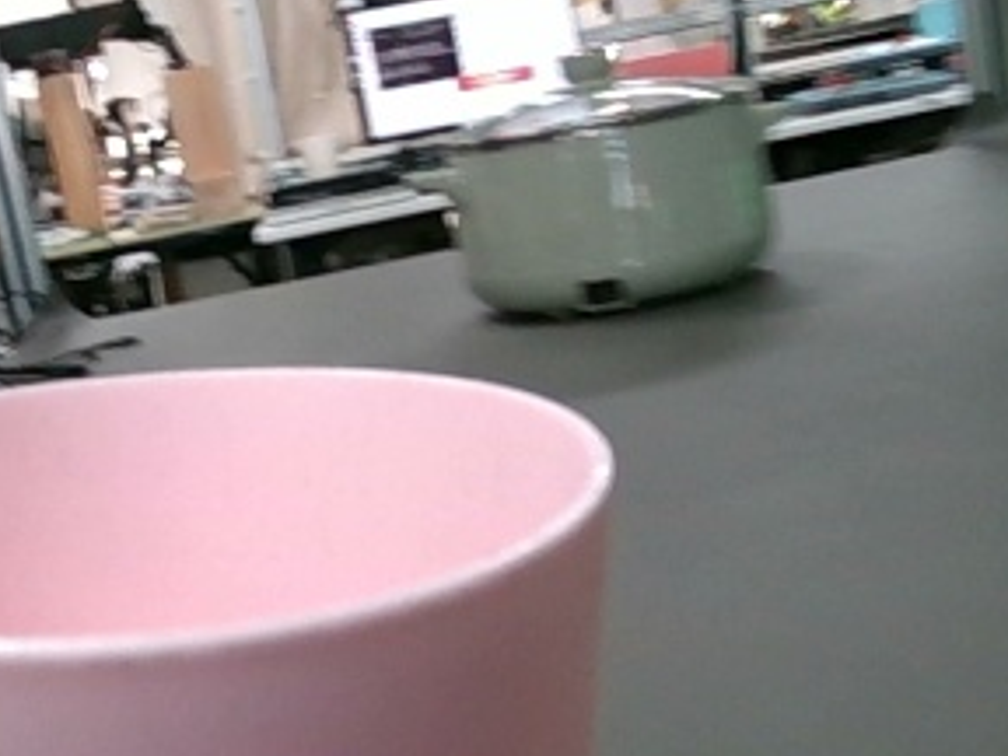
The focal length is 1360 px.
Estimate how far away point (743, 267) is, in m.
1.017
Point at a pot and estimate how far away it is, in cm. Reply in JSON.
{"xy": [603, 197], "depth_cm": 96.8}
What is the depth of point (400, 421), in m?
0.140
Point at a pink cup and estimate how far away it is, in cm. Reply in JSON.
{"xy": [152, 705], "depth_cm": 7.8}
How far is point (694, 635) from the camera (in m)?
0.432
